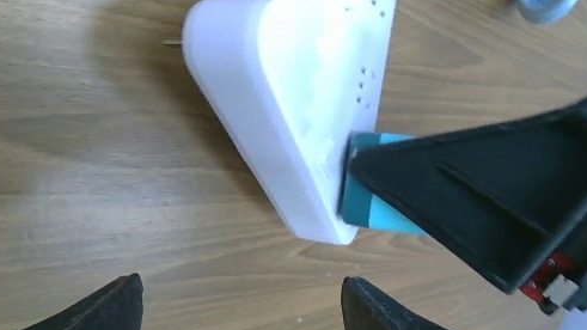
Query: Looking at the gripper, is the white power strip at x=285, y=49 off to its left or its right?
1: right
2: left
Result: 1
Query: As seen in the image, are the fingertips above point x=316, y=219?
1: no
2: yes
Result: 1
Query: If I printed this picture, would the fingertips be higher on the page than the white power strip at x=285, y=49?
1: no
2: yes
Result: 1
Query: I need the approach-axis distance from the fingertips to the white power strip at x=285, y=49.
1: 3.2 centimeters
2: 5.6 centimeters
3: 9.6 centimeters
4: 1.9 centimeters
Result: 2
